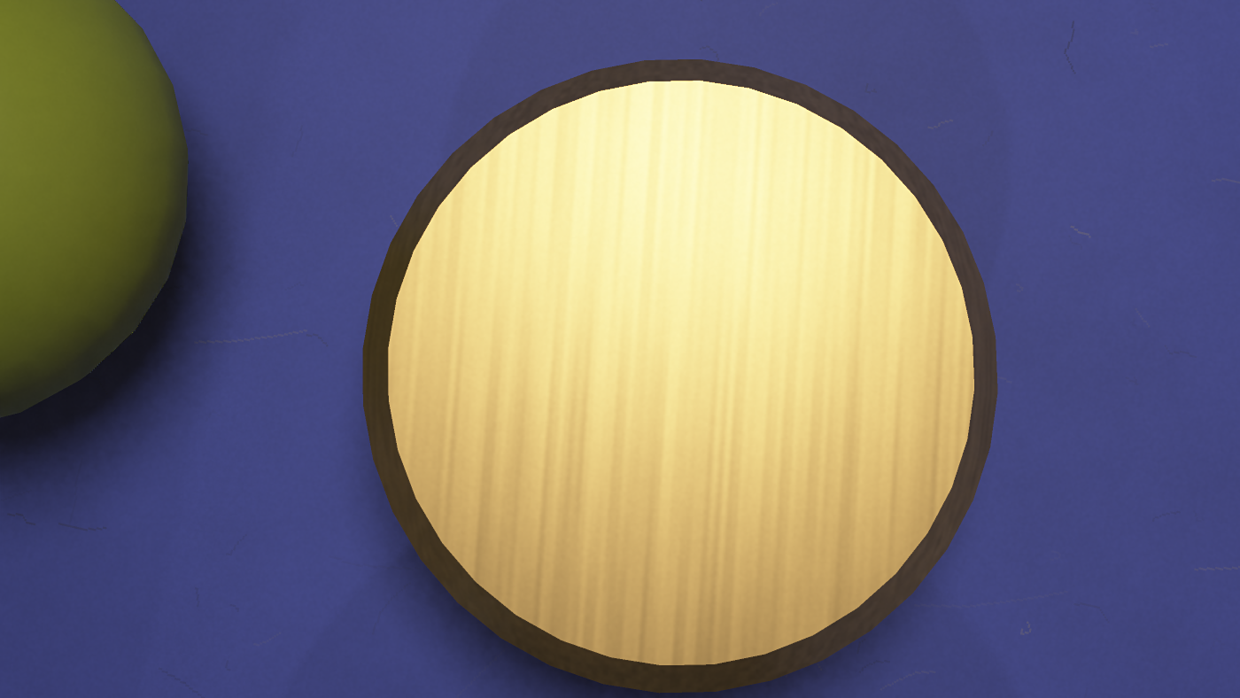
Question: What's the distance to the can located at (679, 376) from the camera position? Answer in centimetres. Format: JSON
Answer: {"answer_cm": 20.9}

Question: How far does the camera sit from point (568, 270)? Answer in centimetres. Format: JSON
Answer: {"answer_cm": 21.0}

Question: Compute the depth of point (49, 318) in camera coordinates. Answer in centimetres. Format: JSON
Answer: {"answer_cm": 19.9}

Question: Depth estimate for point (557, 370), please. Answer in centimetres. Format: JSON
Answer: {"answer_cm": 20.9}

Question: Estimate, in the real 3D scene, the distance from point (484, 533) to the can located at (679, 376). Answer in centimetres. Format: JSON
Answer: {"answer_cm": 3.3}

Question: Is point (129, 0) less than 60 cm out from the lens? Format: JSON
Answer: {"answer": true}

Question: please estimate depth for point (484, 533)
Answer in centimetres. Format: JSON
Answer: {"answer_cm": 20.8}

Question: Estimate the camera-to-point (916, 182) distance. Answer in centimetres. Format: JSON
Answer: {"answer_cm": 21.3}

